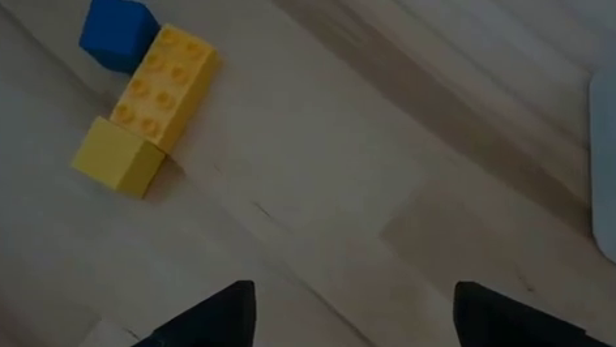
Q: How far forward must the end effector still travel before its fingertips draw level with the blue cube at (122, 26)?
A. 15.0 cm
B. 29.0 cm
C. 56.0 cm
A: A.
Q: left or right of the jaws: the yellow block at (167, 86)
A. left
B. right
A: A.
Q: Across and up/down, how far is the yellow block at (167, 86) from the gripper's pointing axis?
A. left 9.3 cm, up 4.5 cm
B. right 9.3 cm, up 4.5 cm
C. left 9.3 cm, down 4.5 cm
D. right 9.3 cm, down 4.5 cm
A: A.
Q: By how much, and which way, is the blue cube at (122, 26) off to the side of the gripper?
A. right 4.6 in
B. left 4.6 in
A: B.
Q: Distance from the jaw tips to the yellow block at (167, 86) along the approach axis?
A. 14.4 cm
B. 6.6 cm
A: A.
